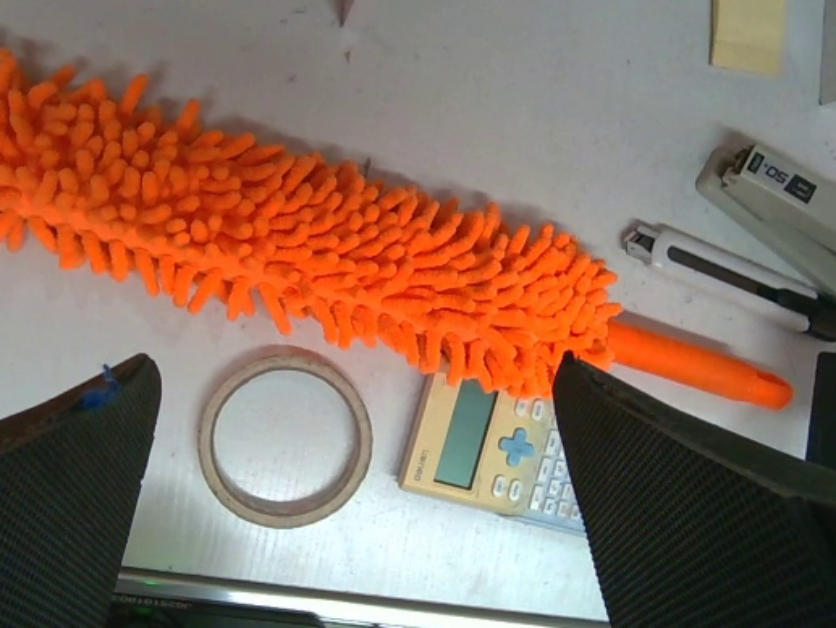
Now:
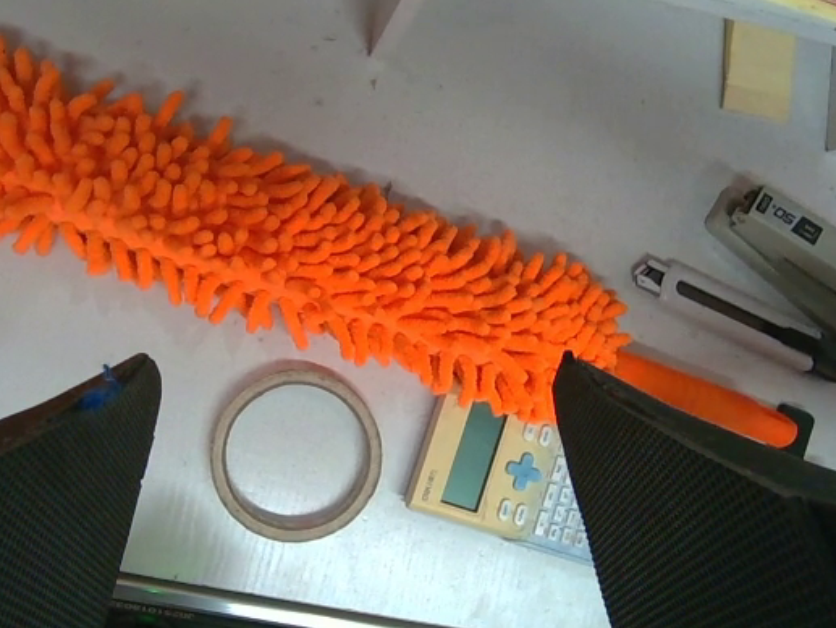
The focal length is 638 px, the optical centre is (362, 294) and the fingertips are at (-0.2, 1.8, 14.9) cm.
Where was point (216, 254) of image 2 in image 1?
[190, 242]
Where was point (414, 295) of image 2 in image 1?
[397, 274]
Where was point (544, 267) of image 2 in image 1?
[530, 240]
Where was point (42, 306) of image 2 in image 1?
[17, 303]
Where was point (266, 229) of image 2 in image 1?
[240, 213]
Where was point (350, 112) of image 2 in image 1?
[324, 87]
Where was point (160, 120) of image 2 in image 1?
[125, 106]
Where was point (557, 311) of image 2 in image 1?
[544, 284]
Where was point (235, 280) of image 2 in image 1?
[212, 268]
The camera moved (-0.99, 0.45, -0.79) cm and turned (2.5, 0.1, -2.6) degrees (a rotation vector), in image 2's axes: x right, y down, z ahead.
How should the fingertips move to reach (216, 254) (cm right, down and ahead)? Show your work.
In image 1: (190, 242)
Lens distortion: small
Without the rotation = (190, 242) rotated by (-2.5, -0.1, 2.6) degrees = (191, 262)
Disparity in x = 191 − 216 = -25 px
Pixels from centre = 191 − 362 = -171 px
Depth = (focal length × move right − pixels from centre × move ahead) ÷ disparity = (638 × (-0.99) − (-171) × (-0.79)) ÷ (-25) = (-631.62 − 135.09) ÷ (-25) = -766.71 ÷ (-25) = 30.7 cm
Right of the camera = (x − centre x) × depth ÷ focal length = (216 − 362) × 30.7 ÷ 638 = -7.0 cm
Down from the camera = (y − centre y) × depth ÷ focal length = (254 − 294) × 30.7 ÷ 638 = -1.9 cm
Offset = (right, down, depth) − fingertips = (-7.0, -1.9, 30.7) − (-0.2, 1.8, 14.9) = (-6.8, -3.7, 15.8) cm
Would the fingertips close on that exact spot? no
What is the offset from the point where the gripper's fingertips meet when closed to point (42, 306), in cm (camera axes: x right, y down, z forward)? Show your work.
In image 1: (17, 303)
Lens distortion: small
Without the rotation = (17, 303) rotated by (-2.5, -0.1, 2.6) degrees = (15, 315)
Disparity in x = 15 − 42 = -27 px
Pixels from centre = 15 − 362 = -347 px
Depth = (focal length × move right − pixels from centre × move ahead) ÷ disparity = (638 × (-0.99) − (-347) × (-0.79)) ÷ (-27) = (-631.62 − 274.13) ÷ (-27) = -905.75 ÷ (-27) = 33.5 cm
Right of the camera ≈ -16.9 cm
Down from the camera ≈ 0.7 cm
Offset = (right, down, depth) − fingertips = (-16.9, 0.7, 33.5) − (-0.2, 1.8, 14.9) = (-16.7, -1.1, 18.6) cm
Would the fingertips close on that exact spot? no
